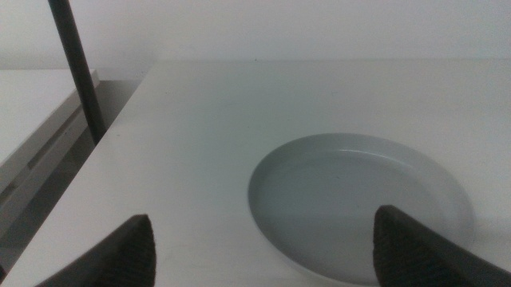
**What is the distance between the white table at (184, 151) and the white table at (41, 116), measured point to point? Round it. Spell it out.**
eight inches

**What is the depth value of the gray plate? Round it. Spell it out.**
thirteen inches

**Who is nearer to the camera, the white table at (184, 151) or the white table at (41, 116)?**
the white table at (184, 151)

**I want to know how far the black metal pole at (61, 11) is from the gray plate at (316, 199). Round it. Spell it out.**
twelve inches

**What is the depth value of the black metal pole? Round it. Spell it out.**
fifteen inches

